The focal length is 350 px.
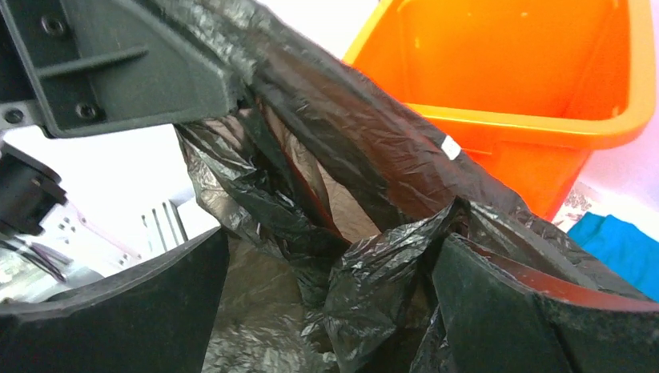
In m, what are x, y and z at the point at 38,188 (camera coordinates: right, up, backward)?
(-0.353, -0.002, -0.414)

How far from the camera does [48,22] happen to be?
0.394 feet

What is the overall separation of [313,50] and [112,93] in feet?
0.25

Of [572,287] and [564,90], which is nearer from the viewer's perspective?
[572,287]

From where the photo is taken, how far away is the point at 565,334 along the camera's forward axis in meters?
0.06

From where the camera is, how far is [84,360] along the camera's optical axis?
0.06 meters

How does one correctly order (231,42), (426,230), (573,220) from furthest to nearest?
(573,220) > (426,230) > (231,42)

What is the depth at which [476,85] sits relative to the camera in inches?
22.67

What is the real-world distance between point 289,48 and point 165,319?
8.6 cm

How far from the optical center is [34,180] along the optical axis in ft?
1.35

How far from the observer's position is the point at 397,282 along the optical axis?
5.17 inches

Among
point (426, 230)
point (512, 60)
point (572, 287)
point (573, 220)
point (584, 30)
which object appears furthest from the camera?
point (573, 220)

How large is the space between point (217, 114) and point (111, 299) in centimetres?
5.6

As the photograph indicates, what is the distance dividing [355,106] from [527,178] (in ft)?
1.03

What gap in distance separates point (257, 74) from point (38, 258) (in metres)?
0.96

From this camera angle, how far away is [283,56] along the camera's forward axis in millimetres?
105

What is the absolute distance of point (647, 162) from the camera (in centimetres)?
54.2

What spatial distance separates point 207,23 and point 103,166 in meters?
0.81

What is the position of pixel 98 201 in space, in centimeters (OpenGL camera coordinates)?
(-54.1, -3.5, -80.1)

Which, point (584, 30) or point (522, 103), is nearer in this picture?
point (584, 30)

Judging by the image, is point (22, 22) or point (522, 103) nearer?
point (22, 22)

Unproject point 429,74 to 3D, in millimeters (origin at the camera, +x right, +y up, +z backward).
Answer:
(171, 193, -593)

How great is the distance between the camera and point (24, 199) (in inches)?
15.84
